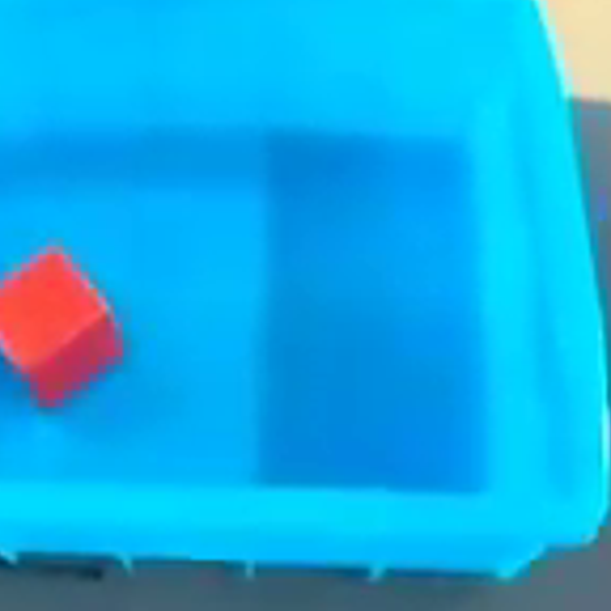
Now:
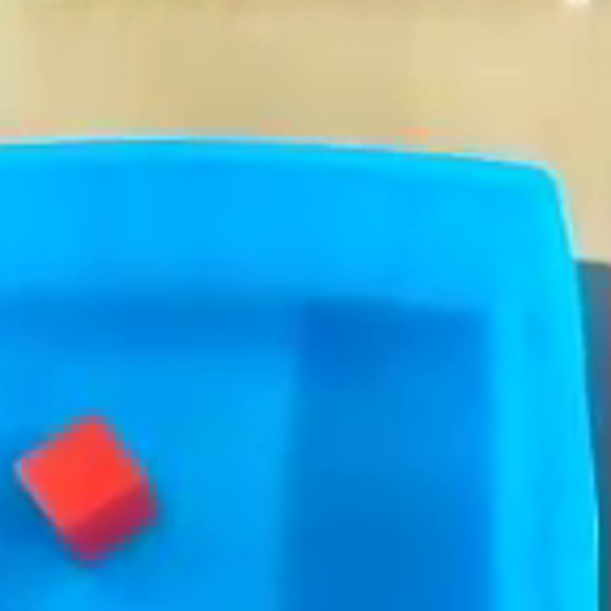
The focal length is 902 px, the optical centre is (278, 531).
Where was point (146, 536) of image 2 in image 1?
[114, 373]
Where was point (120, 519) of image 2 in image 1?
[87, 357]
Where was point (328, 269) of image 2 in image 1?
[298, 97]
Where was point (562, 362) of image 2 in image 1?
[553, 168]
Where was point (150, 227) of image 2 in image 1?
[108, 59]
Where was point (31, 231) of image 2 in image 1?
out of view
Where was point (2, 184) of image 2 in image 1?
out of view
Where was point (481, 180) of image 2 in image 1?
out of view
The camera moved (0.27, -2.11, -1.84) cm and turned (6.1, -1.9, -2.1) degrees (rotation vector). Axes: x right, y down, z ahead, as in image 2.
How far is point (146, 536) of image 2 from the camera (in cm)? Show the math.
In image 1: (114, 373)
Lens distortion: small
With the camera's turn undone = (114, 373) rotated by (-6.1, 1.9, 2.1) degrees = (151, 466)
Parallax in y = 466 - 536 = -70 px
Pixels from centre = 466 - 531 = -65 px
Depth = (focal length * move down - pixels from centre * move ahead) / parallax = (902 * (-2.11) - (-65) * (-1.84)) / (-70) = (-1903.22 - 119.6) / (-70) = -2022.82 / (-70) = 28.9 cm
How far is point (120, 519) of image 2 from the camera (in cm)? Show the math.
In image 1: (87, 357)
Lens distortion: too large to triangulate
Estimated depth ~ 27.3 cm
